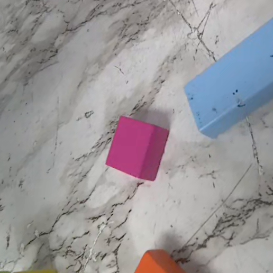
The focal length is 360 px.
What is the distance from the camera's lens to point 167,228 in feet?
0.650

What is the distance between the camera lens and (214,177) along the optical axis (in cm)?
18.4

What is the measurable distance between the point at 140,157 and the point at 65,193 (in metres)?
0.085

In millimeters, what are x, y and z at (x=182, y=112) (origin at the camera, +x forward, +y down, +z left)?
(208, -13, -28)

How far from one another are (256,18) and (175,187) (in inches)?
3.90

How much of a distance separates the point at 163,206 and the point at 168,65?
0.082 meters

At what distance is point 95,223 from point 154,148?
0.067 m

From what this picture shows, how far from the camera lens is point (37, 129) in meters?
0.310

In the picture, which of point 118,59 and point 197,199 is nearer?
point 197,199

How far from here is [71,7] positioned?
1.045 ft

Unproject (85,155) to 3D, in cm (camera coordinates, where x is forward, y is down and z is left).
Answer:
(26.1, 1.2, 3.3)

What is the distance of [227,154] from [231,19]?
7.5cm

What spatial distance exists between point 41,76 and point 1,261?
142 millimetres

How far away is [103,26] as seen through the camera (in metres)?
0.280

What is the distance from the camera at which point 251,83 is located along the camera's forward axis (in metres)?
0.163

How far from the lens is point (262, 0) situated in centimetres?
18.5

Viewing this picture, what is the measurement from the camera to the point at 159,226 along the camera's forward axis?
0.665 ft

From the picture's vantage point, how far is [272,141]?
164 millimetres

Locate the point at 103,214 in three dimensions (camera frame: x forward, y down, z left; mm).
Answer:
(235, 46, 19)
